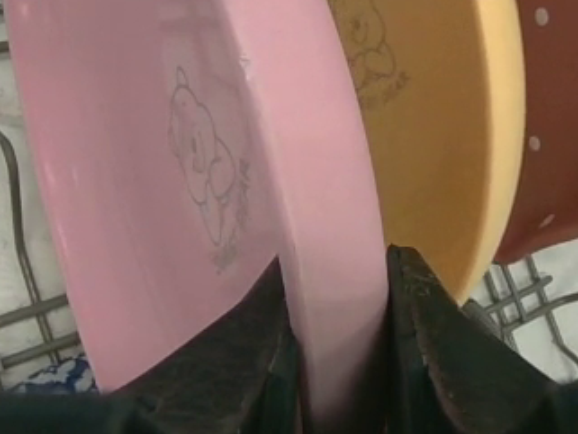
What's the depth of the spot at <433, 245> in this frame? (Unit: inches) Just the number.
8.9
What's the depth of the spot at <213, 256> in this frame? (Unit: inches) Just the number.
7.8
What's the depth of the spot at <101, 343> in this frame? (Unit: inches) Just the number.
10.0
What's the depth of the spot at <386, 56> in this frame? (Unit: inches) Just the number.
9.7
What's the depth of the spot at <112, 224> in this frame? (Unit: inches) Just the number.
9.7
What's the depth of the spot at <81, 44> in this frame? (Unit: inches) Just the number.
9.1
